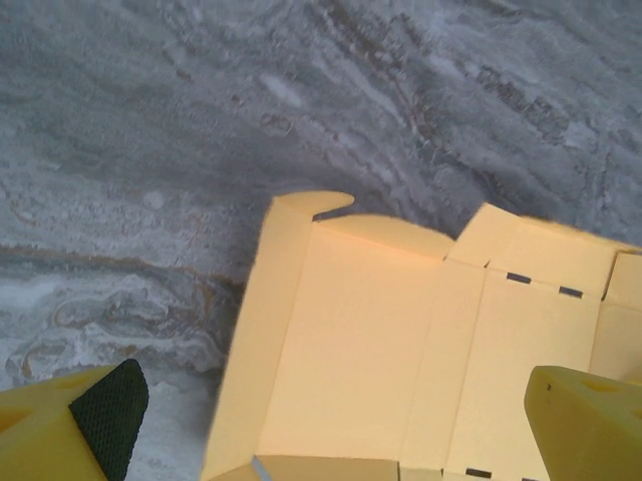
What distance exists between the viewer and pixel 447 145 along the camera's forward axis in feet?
1.07

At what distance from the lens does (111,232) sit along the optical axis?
21.6cm

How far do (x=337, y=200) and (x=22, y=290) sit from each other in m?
0.17

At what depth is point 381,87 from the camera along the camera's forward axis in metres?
0.31

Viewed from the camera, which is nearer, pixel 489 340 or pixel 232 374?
pixel 232 374

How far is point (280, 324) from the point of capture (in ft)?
0.75

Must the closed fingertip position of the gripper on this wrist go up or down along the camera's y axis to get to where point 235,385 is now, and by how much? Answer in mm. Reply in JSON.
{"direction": "down", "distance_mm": 39}

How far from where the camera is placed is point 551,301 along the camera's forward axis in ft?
0.97

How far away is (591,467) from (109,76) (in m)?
0.27

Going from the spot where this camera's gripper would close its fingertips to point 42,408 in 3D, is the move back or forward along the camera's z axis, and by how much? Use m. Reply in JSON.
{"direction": "back", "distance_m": 0.024}

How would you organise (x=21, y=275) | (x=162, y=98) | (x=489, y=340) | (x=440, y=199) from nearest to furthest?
(x=21, y=275), (x=162, y=98), (x=489, y=340), (x=440, y=199)

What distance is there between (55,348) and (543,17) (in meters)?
0.51

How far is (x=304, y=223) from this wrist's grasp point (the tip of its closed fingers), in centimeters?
14.6

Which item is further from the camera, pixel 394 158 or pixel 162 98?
pixel 394 158

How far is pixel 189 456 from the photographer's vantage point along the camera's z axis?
0.21m

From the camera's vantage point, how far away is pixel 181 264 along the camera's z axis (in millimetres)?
228

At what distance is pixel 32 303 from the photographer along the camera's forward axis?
0.20 metres

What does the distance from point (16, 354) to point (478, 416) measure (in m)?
0.29

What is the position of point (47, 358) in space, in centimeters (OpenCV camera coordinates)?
(-14.0, 5.9, 19.6)

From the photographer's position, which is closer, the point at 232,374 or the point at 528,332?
the point at 232,374

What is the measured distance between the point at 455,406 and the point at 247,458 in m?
0.15

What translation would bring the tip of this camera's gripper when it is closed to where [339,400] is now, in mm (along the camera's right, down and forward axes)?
(7, 65, 154)

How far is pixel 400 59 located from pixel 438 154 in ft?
0.27

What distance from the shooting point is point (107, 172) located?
220 millimetres

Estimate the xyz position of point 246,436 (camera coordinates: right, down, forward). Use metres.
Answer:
(-0.044, 0.107, 0.215)

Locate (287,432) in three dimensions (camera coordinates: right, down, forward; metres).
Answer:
(-0.023, 0.114, 0.234)

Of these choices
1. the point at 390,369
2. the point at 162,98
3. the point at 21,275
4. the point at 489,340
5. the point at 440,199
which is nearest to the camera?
the point at 21,275
